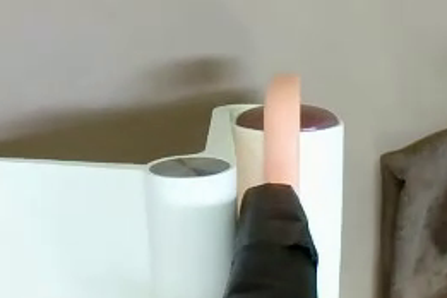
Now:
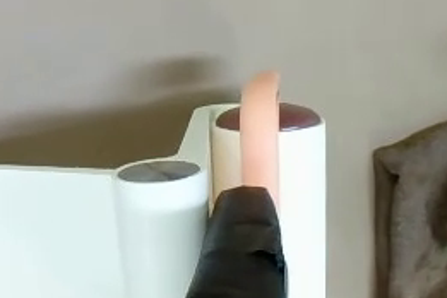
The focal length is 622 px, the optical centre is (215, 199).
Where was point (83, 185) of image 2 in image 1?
[109, 181]
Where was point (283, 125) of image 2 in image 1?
[304, 126]
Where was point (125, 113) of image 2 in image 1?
[144, 113]
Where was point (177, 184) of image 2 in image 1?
[207, 179]
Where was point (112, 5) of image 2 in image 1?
[133, 6]
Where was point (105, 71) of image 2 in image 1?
[125, 70]
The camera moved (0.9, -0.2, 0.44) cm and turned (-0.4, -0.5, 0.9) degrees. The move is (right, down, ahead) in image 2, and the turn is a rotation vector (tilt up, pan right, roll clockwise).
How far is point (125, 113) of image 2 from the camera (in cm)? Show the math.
Same point in image 1: (144, 113)
Lens distortion: small
With the camera's turn undone = (144, 113) rotated by (0.4, 0.5, -0.9) degrees = (148, 110)
Disparity in x = 148 - 125 = 23 px
Pixels from centre = 148 - 215 = -67 px
Depth = (focal length * move right - pixels from centre * move ahead) / disparity = (622 * 0.9 - (-67) * 0.44) / 23 = (559.8 - (-29.48)) / 23 = 589.28 / 23 = 25.6 cm
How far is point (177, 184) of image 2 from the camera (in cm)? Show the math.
Same point in image 1: (207, 179)
Lens distortion: small
With the camera's turn undone = (207, 179) rotated by (0.4, 0.5, -0.9) degrees = (212, 175)
Disparity in x = 212 - 177 = 35 px
Pixels from centre = 212 - 215 = -3 px
Depth = (focal length * move right - pixels from centre * move ahead) / disparity = (622 * 0.9 - (-3) * 0.44) / 35 = (559.8 - (-1.32)) / 35 = 561.12 / 35 = 16.0 cm
